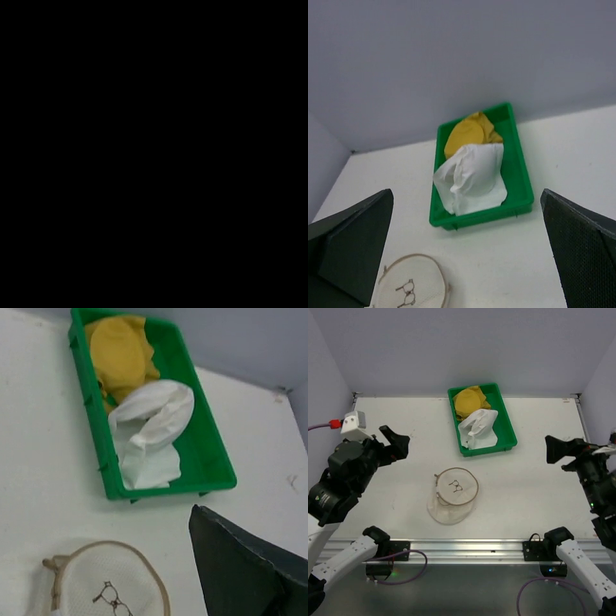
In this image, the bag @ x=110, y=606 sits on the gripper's right.
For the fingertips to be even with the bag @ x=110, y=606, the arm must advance 8.2 cm.
